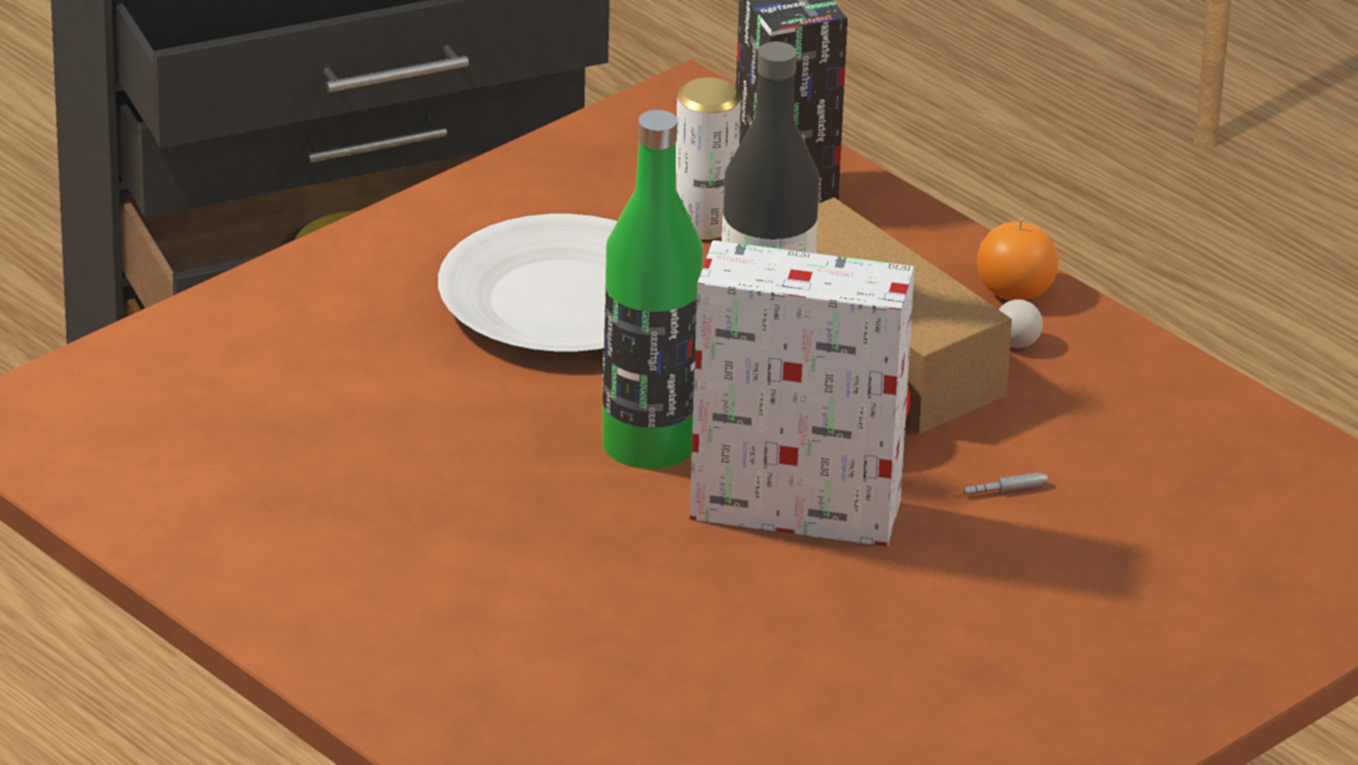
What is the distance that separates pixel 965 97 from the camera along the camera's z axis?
6459mm

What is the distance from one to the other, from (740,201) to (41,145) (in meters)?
2.208

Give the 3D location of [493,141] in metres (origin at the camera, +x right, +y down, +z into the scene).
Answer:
(-0.195, -0.253, 5.628)

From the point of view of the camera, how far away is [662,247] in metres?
4.155

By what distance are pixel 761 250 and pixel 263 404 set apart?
0.462 m

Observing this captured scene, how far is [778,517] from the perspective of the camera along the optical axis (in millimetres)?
4189

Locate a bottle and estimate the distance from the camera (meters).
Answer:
[651, 312], 4.179 meters

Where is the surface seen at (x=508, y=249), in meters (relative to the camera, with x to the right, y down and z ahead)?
(-0.143, -0.111, 4.502)

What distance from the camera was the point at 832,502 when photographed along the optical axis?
13.683 feet

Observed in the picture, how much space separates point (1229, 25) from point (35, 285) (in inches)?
60.86

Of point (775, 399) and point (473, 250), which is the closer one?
point (775, 399)

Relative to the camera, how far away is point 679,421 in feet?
13.933

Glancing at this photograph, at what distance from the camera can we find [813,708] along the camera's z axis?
4.012 metres

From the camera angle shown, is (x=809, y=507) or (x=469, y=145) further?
(x=469, y=145)

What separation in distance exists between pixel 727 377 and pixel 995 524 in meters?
0.256

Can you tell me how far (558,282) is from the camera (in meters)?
4.477

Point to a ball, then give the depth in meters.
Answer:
(1022, 322), 4.394 meters

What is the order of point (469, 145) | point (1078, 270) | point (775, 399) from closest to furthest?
1. point (775, 399)
2. point (469, 145)
3. point (1078, 270)

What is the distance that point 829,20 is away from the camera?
446.9 centimetres
